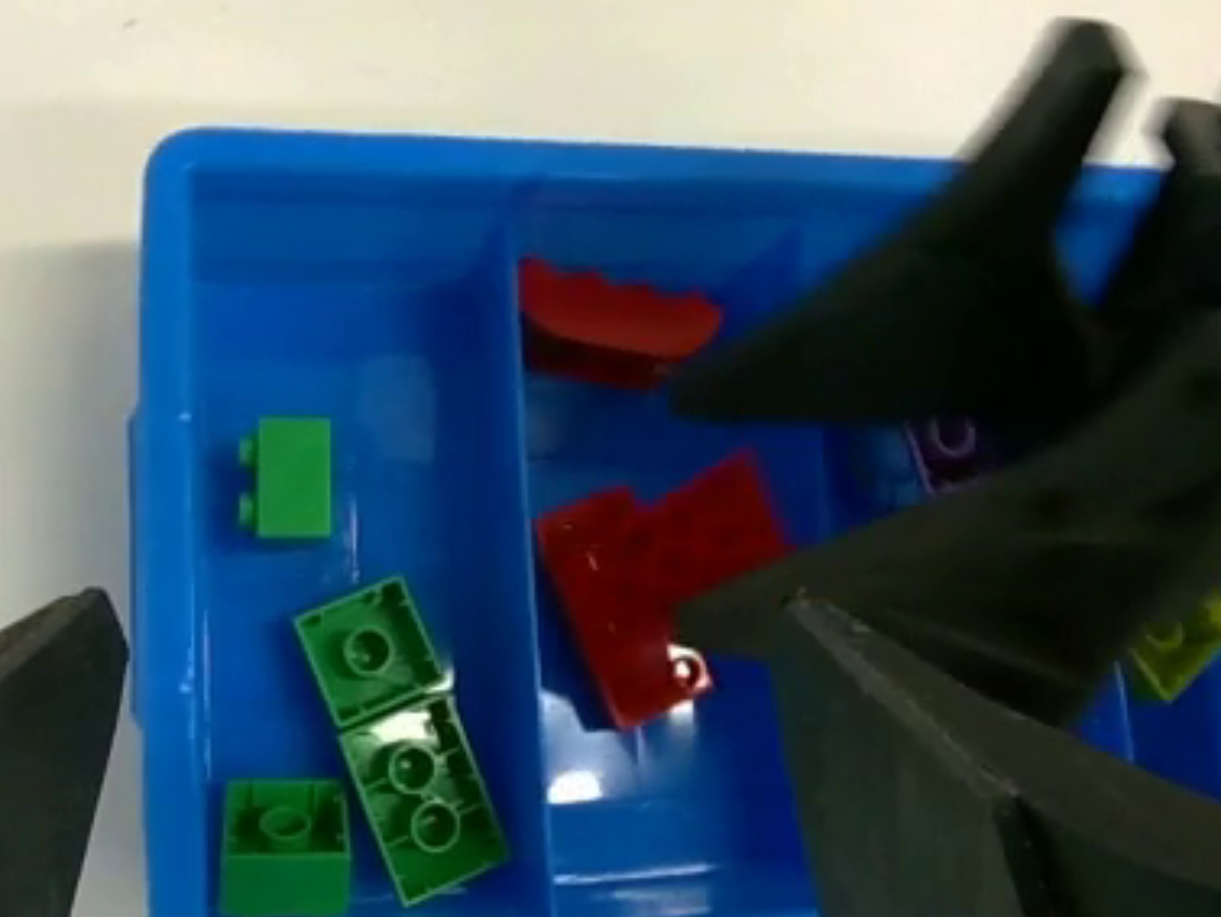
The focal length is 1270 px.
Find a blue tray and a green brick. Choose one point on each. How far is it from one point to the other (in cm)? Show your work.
Blue tray: at (325, 273), depth ≈ 37.2 cm
Green brick: at (286, 452), depth ≈ 33.7 cm
Difference across the image ≈ 5.3 cm
Depth difference = 37.2 − 33.7 = 3.5 cm
Straight-line distance = √(difference across the image² + depth difference²) = √(5.3² + 3.5²) = 6.4 cm
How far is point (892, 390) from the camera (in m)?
0.304
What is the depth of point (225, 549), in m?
0.357
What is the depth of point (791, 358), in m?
0.296
